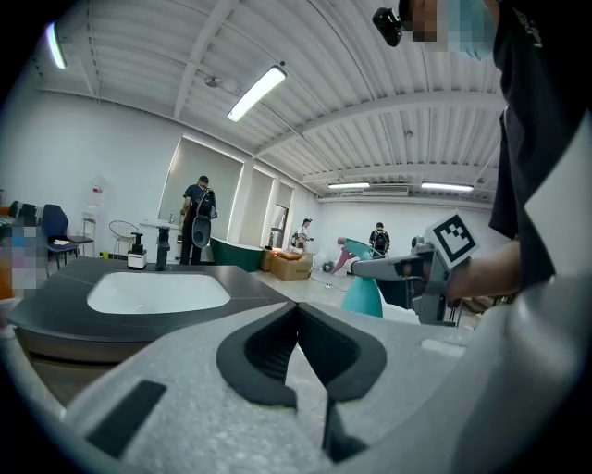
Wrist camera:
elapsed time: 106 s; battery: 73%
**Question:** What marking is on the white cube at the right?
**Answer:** A black and white square code

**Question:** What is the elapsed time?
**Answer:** 106 s

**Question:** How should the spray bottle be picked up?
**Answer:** Grip it firmly around the body or neck, keeping it upright and avoiding the trigger.

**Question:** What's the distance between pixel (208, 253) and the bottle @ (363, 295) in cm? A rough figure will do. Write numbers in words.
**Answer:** three hundred twenty-six centimetres

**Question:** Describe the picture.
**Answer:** A fisheye view from a gripper shows a dark countertop with a white sink, a teal spray bottle, and several people in a white room with a ribbed ceiling.

